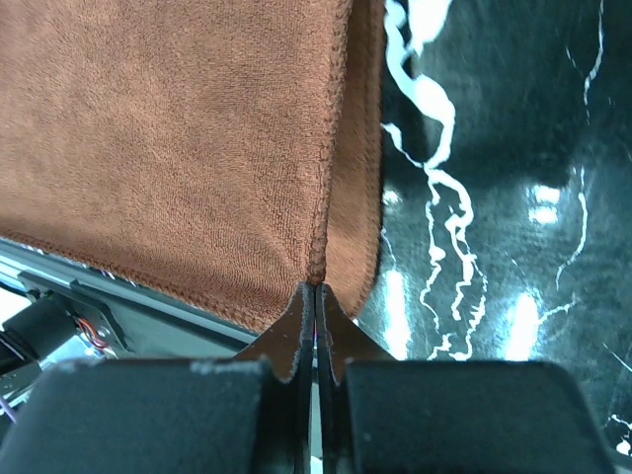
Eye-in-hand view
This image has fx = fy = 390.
**Question:** What's the camera's distance to pixel <403, 225> in centimeters?
**Answer:** about 18.2 cm

**Question:** Which sits in front relative to the camera, pixel <350, 345> or pixel <492, 156>?
**Answer:** pixel <350, 345>

**Question:** Need the closer of pixel <187, 426> and pixel <160, 209> to the camera.
**Answer:** pixel <187, 426>

